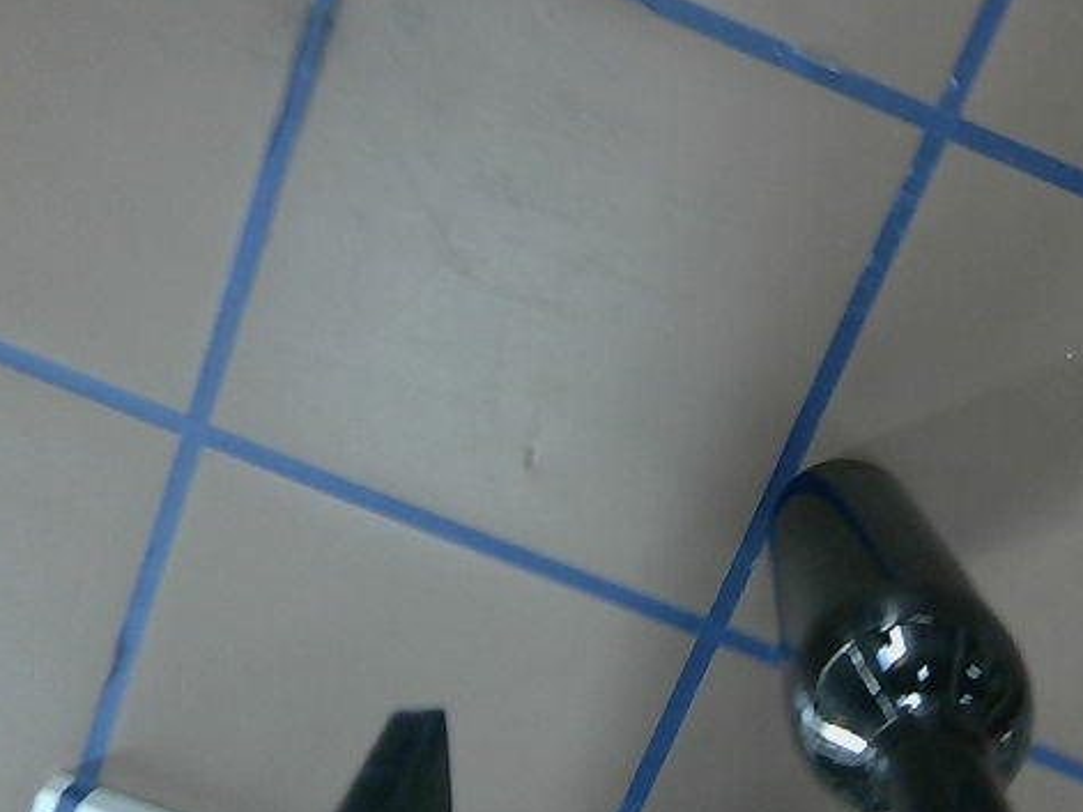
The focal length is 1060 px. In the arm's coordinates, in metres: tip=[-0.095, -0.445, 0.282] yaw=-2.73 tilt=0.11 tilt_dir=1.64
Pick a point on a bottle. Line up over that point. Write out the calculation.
Bottle: at (904, 677)
Going straight down, the gripper lands at: (740, 340)
Offset right in the picture ≈ 0.043 m
Offset up in the picture ≈ -0.064 m
Picture right, in the arm's axes = (cos(yaw), sin(yaw)) = (cos(-2.73), sin(-2.73)) = (-0.916, -0.400)
Picture up, in the arm's axes = (-sin(yaw), cos(yaw)) = (0.400, -0.916)
Move = offset right · picture right + offset up · picture up = 0.043 · (-0.916, -0.400) + (-0.064) · (0.400, -0.916) = (-0.065, 0.041) m
New position = tip + move = (-0.095, -0.445) + (-0.065, 0.041) = (-0.160, -0.404) m
Length of the move = √((-0.065)² + 0.041²) = 0.077 m
Lined up already (within 0.02 m)? 0.077 ≥ 0.02, so no
